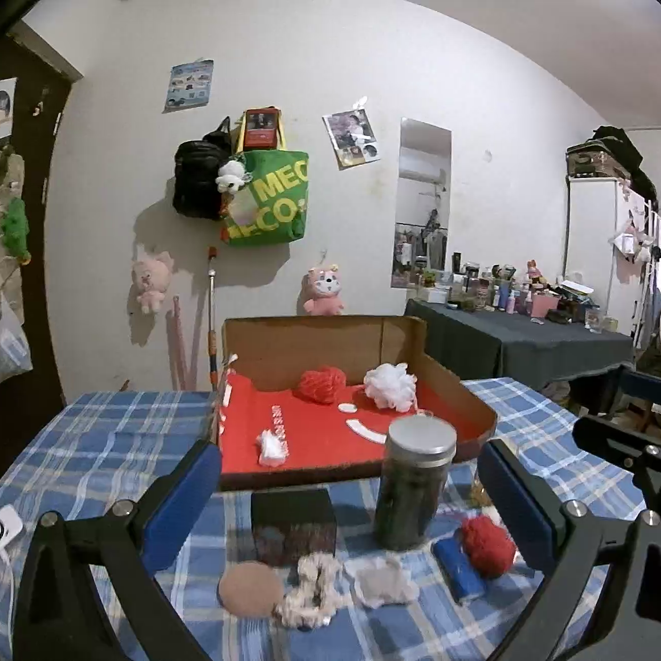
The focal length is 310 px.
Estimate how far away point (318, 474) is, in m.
0.321
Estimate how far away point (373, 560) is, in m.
0.241
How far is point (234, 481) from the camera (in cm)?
29.9
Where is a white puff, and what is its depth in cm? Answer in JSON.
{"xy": [390, 387], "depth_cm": 50.9}
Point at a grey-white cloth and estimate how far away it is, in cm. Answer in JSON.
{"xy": [383, 585], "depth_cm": 21.1}
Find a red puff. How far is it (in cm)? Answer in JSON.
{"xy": [322, 384], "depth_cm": 51.9}
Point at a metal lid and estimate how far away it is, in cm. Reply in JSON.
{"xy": [421, 438], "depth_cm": 23.5}
